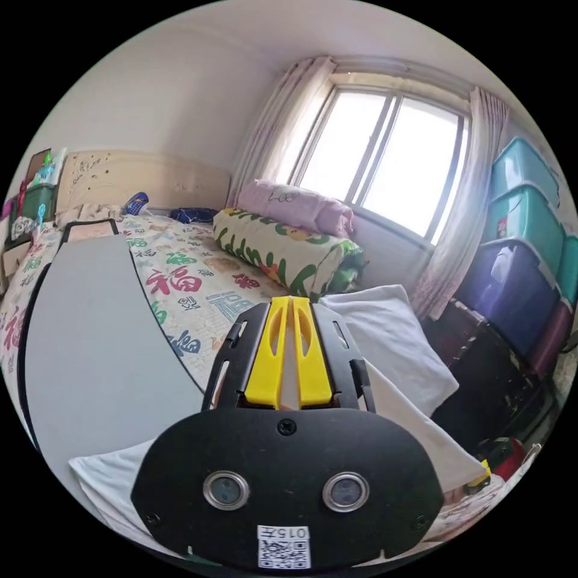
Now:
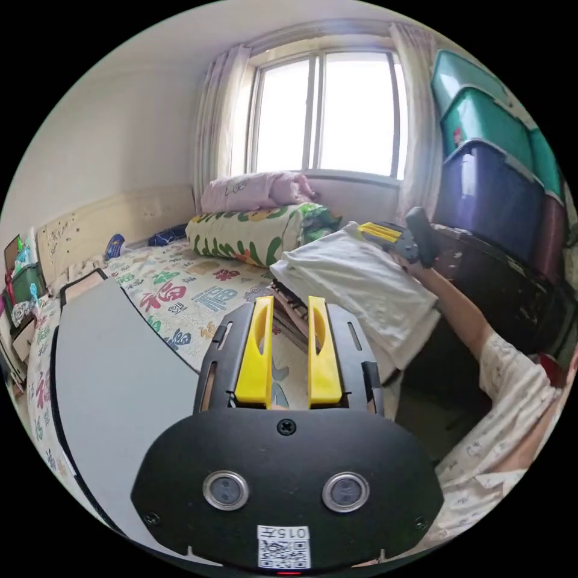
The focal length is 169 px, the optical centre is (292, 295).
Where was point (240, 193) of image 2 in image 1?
[285, 204]
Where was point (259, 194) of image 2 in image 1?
[305, 214]
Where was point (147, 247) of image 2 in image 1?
[168, 217]
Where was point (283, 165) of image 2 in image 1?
[328, 190]
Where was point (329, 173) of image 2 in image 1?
[370, 215]
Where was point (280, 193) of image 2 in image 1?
[326, 220]
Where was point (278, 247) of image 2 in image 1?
[310, 276]
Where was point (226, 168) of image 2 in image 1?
[274, 172]
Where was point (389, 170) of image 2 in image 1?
[425, 231]
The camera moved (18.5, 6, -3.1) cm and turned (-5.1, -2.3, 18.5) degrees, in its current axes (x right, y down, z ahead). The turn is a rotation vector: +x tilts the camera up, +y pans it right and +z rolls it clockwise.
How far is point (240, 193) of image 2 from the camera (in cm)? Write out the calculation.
Match in image 1: (285, 204)
Lens distortion: too large to triangulate
Depth by eye ≈ 129.7 cm
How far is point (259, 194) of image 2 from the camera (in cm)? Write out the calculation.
Match in image 1: (305, 214)
Lens distortion: too large to triangulate
Depth by eye ≈ 120.7 cm
